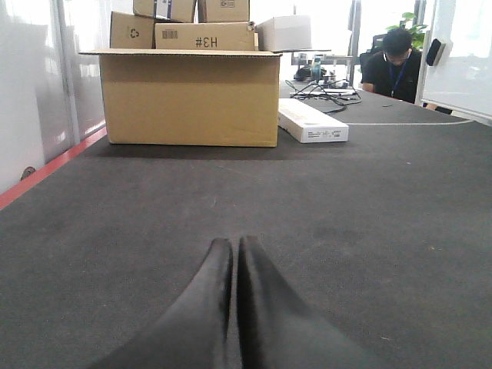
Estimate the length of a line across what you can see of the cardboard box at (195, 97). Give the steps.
Physical span: about 43.5 cm
Opposite edges: (103, 95), (277, 99)
Apparent span = sqrt((277 - 103)^2 + (99 - 95)^2) = 174 px
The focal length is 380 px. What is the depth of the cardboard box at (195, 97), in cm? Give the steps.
Distance = focal length * physical span / apparent span = 380 * 43.5 / 174 = 95.0 cm
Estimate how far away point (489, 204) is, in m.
0.648
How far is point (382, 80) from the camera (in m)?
2.770
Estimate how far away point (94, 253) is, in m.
0.486
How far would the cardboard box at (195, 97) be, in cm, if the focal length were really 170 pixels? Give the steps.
Distance = focal length * physical span / apparent span = 170 * 43.5 / 174 = 42.5 cm
